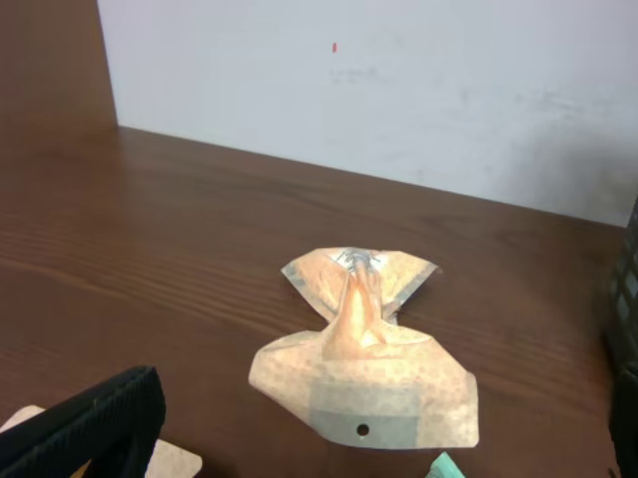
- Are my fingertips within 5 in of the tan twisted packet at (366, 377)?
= nope
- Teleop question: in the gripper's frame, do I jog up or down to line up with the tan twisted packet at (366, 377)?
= down
